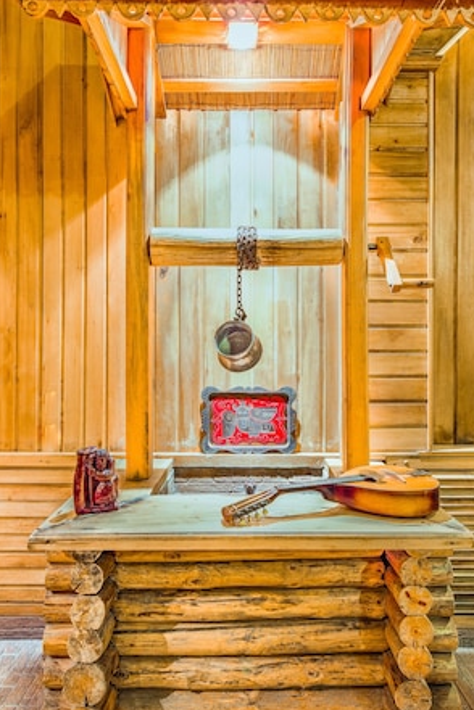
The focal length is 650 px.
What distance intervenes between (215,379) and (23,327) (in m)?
1.42

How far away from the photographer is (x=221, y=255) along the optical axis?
12.1 ft

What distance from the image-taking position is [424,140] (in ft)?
14.9

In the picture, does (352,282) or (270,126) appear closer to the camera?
(352,282)

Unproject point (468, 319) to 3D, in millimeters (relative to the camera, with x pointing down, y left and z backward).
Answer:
(-253, -1660, -4629)

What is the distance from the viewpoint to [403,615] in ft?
9.12

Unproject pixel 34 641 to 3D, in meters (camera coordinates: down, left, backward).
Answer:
(2.05, 1.44, -4.61)

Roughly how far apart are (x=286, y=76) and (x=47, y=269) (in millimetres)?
2108

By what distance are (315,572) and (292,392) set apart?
1.33 m

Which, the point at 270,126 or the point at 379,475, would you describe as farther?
the point at 270,126

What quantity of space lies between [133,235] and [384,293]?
1851 mm

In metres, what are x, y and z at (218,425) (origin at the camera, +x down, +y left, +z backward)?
(0.45, 0.12, -4.10)

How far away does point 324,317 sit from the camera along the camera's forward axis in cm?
474

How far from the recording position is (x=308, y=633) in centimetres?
300

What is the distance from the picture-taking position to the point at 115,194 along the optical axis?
15.4 ft

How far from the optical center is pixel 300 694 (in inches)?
118

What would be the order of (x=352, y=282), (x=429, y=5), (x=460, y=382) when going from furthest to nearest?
(x=460, y=382) > (x=352, y=282) > (x=429, y=5)

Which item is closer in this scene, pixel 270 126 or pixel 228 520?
pixel 228 520

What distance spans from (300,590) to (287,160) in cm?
304

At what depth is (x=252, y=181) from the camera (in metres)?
4.74

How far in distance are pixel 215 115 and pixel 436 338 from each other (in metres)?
2.26

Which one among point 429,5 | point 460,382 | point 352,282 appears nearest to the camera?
point 429,5

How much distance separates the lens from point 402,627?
108 inches
